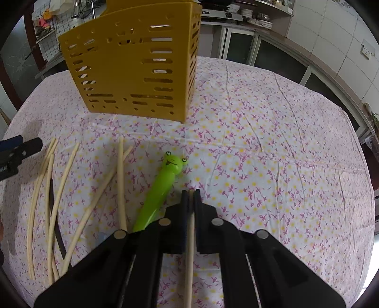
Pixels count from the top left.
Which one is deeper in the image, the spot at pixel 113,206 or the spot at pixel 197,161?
spot at pixel 197,161
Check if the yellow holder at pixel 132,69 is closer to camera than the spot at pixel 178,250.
no
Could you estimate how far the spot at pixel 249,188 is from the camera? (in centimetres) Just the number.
13.0
